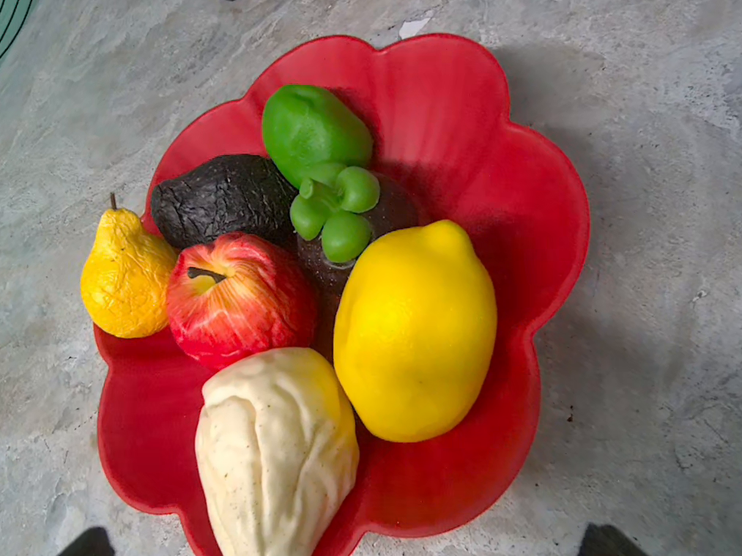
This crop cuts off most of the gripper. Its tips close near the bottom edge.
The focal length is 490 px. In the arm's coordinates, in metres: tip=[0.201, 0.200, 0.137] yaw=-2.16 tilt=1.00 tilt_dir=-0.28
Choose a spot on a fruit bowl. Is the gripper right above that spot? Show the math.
Fruit bowl: pixel (496, 144)
Spot straight below the gripper: (477, 542)
Gap right in the image ≈ 0.036 m
Gap up in the image ≈ 0.146 m
Image right, in the arm's axes = (cos(yaw), sin(yaw)) = (cos(-2.16), sin(-2.16)) = (-0.556, -0.831)
Image up, in the arm's axes = (-sin(yaw), cos(yaw)) = (0.831, -0.556)
Move = gap right × image right + gap up × image up = 0.036 × (-0.556, -0.831) + 0.146 × (0.831, -0.556) = (0.101, -0.111) m
Target = tip + move = (0.201, 0.200) + (0.101, -0.111) = (0.302, 0.089) m
Distance to move = √(0.101² + (-0.111)²) = 0.150 m
Lined up (within 0.02 m)? 0.150 ≥ 0.02, so no
